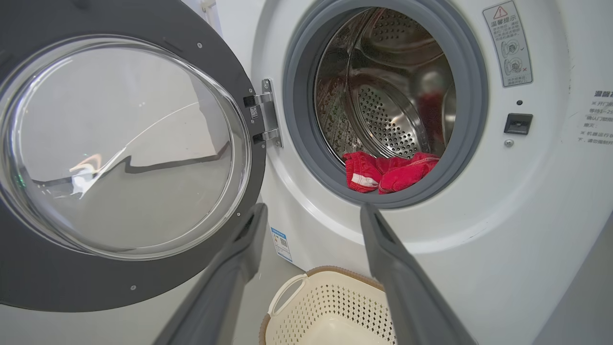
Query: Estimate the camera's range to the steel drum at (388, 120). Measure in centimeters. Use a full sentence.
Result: The steel drum at (388, 120) lies at roughly 73.0 cm from the camera.
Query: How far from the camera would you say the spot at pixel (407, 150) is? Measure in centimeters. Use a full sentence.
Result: The spot at pixel (407, 150) is at a depth of 71.3 cm.
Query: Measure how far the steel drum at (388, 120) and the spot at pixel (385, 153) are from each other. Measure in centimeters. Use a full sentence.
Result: Measured point to point, the steel drum at (388, 120) and the spot at pixel (385, 153) are 11.3 cm apart.
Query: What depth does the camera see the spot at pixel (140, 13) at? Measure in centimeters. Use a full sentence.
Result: From the viewpoint of this photo, the spot at pixel (140, 13) is 30.7 cm away.
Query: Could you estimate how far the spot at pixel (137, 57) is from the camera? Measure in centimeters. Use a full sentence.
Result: The spot at pixel (137, 57) lies at roughly 32.1 cm from the camera.
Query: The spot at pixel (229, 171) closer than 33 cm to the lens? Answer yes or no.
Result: no
